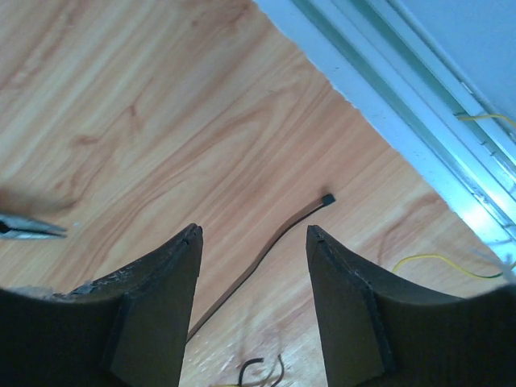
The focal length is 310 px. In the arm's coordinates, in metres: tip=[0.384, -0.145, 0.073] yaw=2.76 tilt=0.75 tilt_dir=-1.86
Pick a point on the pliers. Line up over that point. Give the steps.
Pliers: at (14, 226)
Going straight down, the gripper lands at: (253, 211)
Error right in the image ≈ -0.152 m
Error up in the image ≈ -0.009 m
Image right, in the arm's axes = (cos(yaw), sin(yaw)) = (cos(2.76), sin(2.76)) = (-0.928, 0.372)
Image up, in the arm's axes = (-sin(yaw), cos(yaw)) = (-0.372, -0.928)
Move = error right × image right + error up × image up = -0.152 × (-0.928, 0.372) + (-0.009) × (-0.372, -0.928) = (0.144, -0.048) m
Goal = tip + move = (0.384, -0.145) + (0.144, -0.048) = (0.528, -0.193) m
Length of the move = √(0.144² + (-0.048)²) = 0.152 m
Already lined up (within 0.02 m)? 0.152 ≥ 0.02, so no
